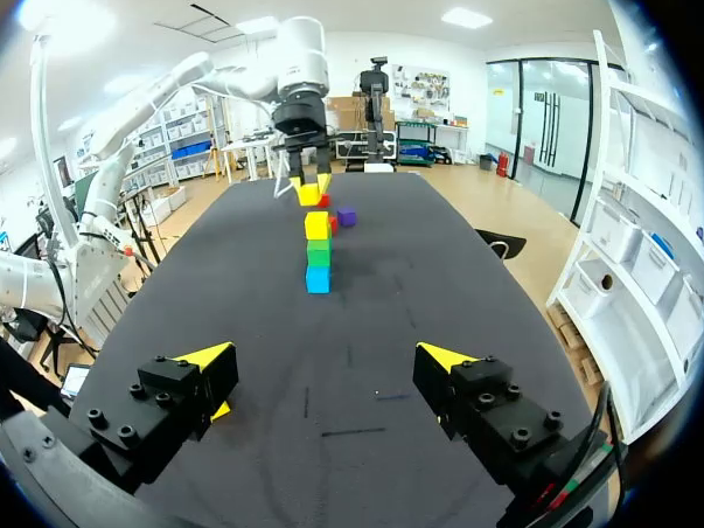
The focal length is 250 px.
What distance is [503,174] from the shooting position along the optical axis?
12.334 ft

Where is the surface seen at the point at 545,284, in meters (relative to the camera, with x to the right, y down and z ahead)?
(1.479, 0.160, 1.444)

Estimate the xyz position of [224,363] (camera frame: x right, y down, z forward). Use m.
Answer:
(-0.051, 0.041, 0.085)

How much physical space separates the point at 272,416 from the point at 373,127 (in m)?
2.897

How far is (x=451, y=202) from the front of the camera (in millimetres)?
2591

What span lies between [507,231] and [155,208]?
3878 mm

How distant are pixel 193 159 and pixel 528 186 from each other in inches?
241.54

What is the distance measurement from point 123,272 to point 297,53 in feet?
7.808

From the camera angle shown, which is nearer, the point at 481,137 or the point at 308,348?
the point at 308,348

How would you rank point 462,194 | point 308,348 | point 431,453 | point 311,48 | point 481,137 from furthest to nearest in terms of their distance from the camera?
point 481,137 → point 462,194 → point 311,48 → point 308,348 → point 431,453

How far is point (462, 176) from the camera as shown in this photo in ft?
11.386

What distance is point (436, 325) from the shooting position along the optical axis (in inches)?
11.71

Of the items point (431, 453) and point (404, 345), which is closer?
point (431, 453)

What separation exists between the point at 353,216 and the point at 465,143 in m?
4.961

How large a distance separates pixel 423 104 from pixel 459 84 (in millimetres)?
960

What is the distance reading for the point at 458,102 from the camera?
3767mm

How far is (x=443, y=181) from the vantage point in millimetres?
3226

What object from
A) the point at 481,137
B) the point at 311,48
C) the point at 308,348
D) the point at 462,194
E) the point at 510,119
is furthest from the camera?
the point at 481,137

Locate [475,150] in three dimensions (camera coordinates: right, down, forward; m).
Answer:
(2.636, -2.352, 4.313)

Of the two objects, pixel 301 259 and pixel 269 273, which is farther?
pixel 301 259

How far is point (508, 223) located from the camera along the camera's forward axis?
2203 mm

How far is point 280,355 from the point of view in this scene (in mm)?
260

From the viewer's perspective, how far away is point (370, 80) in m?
2.068
